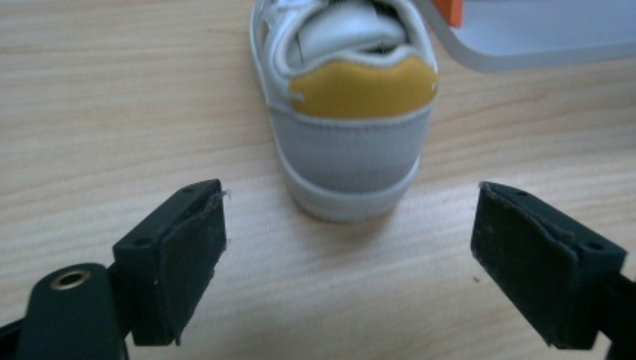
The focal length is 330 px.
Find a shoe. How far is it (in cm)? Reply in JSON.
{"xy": [345, 65], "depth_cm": 9.0}
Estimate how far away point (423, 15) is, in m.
0.231
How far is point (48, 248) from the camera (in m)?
0.129
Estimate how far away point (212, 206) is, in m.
0.088
